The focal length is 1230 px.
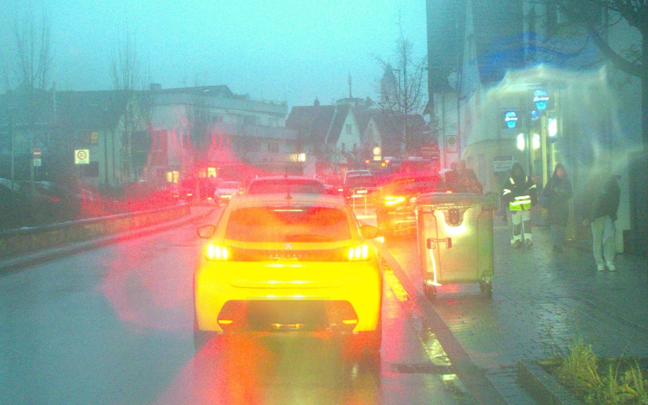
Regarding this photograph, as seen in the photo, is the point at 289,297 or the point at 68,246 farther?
the point at 68,246

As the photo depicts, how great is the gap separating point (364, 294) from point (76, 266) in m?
13.0

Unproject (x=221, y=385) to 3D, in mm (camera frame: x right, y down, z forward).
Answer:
(-862, 1533, 10437)

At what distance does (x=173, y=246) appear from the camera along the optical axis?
34.8 feet

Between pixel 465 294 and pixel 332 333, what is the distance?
240 inches

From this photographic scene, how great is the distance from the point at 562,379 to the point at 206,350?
3.30 meters

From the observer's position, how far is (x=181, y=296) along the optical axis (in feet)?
33.9

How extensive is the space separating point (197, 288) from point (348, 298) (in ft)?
4.27

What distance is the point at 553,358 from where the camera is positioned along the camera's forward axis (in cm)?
1056

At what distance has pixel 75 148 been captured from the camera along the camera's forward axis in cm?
7068

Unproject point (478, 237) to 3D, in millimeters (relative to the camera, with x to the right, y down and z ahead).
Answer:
(1914, 429, 15303)

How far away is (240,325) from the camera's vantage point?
412 inches

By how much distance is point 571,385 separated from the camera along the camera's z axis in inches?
329

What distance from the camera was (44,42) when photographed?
29.4 meters

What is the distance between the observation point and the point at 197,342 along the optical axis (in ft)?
35.0

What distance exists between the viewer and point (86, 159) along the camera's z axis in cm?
7057

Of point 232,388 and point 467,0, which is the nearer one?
point 232,388

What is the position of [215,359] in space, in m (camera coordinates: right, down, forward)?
(-0.93, 1.33, 10.53)

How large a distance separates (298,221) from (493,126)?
126 feet

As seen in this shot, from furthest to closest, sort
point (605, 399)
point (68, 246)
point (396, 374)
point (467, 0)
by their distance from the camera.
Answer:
point (467, 0) > point (68, 246) > point (396, 374) > point (605, 399)

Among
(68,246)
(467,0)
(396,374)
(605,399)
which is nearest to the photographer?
(605,399)

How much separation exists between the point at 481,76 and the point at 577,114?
2522 cm

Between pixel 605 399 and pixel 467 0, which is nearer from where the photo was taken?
pixel 605 399
